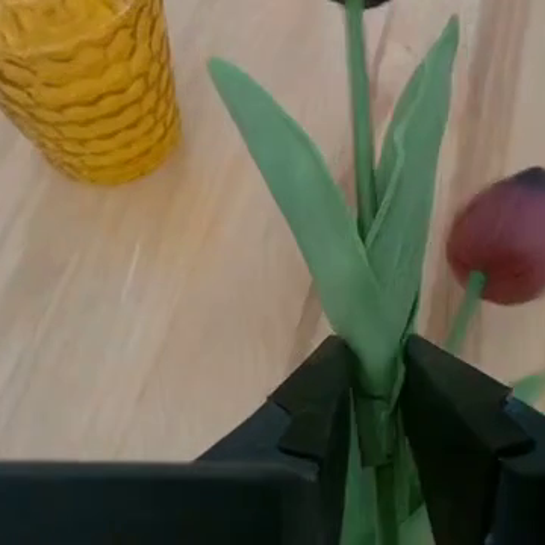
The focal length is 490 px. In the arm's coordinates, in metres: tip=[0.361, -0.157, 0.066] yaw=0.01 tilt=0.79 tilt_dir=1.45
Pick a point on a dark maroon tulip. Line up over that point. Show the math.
Dark maroon tulip: pixel (513, 236)
Going straight down, the gripper lands at: (370, 363)
Error right in the picture ≈ 0.045 m
Error up in the picture ≈ 0.041 m
Picture right, in the arm's axes = (cos(yaw), sin(yaw)) = (cos(0.01), sin(0.01)) = (1.000, 0.010)
Picture up, in the arm's axes = (-sin(yaw), cos(yaw)) = (-0.010, 1.000)
Move = error right × picture right + error up × picture up = 0.045 × (1.000, 0.010) + 0.041 × (-0.010, 1.000) = (0.045, 0.041) m
New position = tip + move = (0.361, -0.157) + (0.045, 0.041) = (0.406, -0.116) m
Length of the move = √(0.045² + 0.041²) = 0.061 m
Lined up before the move (within 0.02 m)? 0.061 ≥ 0.02, so no
